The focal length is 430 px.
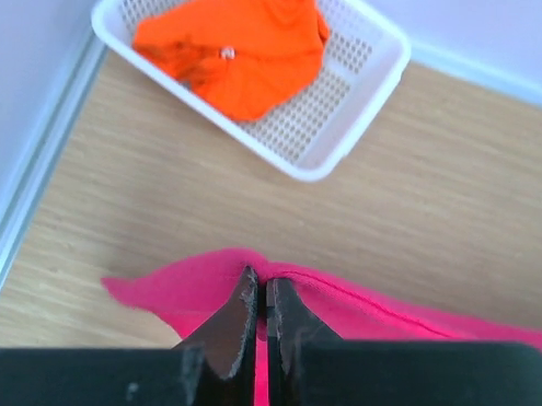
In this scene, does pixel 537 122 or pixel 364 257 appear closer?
pixel 364 257

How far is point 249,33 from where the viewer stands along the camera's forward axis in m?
0.597

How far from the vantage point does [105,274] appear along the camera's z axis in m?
0.544

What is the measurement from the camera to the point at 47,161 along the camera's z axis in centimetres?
58.0

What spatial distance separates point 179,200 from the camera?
58.4cm

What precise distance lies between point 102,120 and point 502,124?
613 mm

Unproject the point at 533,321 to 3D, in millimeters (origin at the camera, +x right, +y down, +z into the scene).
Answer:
(384, 172, 609)

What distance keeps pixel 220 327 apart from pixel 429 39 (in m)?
0.717

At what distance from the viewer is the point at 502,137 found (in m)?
0.687

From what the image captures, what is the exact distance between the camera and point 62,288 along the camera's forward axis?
0.532m

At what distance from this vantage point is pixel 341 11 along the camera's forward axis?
1.988 ft

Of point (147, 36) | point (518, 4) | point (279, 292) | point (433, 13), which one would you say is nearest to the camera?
point (279, 292)

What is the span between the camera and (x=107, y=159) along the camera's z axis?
0.586 metres

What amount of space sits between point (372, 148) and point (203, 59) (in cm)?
27.4

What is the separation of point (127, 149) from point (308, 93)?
0.271 m

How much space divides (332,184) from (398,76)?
0.168 meters

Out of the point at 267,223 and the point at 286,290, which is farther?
the point at 267,223

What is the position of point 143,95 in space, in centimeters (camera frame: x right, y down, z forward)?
(-18.0, -15.1, 61.9)

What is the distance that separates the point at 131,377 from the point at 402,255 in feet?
2.010

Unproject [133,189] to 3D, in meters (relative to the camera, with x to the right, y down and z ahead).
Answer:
(-0.185, -0.017, 0.579)

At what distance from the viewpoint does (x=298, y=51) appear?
0.613 meters

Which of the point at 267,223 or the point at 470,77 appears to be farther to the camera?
the point at 470,77

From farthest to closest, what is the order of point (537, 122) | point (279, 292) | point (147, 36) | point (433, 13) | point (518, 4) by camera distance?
point (537, 122) > point (433, 13) > point (518, 4) > point (147, 36) > point (279, 292)
